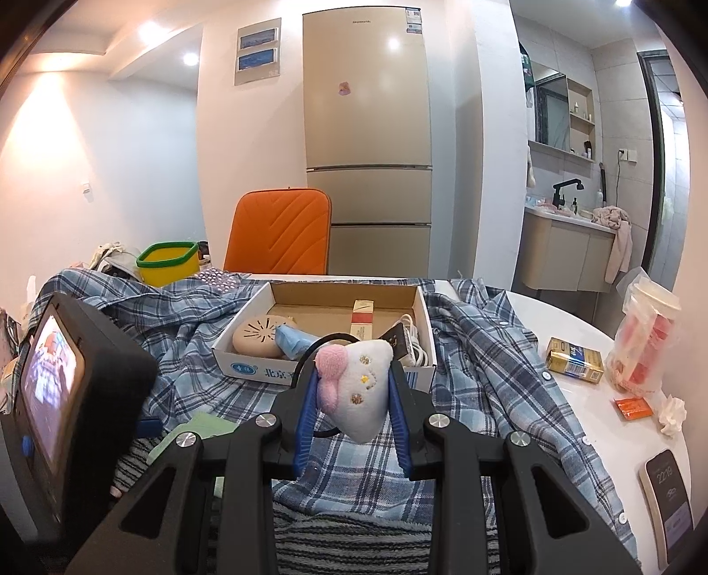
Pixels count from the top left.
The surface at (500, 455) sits 63 mm from the camera.
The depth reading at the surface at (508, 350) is 265 mm.
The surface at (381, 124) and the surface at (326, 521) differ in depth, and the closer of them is the surface at (326, 521).
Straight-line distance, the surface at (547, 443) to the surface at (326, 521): 186 mm.
